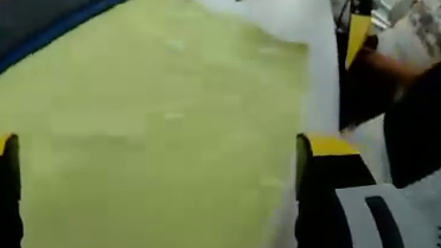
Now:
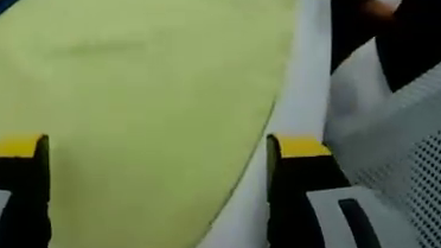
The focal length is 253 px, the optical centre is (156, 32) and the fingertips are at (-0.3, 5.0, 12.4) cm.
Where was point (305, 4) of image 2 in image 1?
[319, 82]
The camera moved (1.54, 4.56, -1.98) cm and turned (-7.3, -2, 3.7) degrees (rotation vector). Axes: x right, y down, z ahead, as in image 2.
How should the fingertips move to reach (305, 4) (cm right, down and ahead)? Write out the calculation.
Match in image 1: (319, 82)
Lens distortion: too large to triangulate
Depth by eye ≈ 26.6 cm
Right of the camera ≈ 18.0 cm
Down from the camera ≈ -3.4 cm
From the fingertips = (right, down, depth) - fingertips = (18.0, -3.4, 26.6) - (-0.3, 5.0, 12.4) = (18.3, -8.4, 14.2) cm
If I closed now, would that point be between the fingertips? no
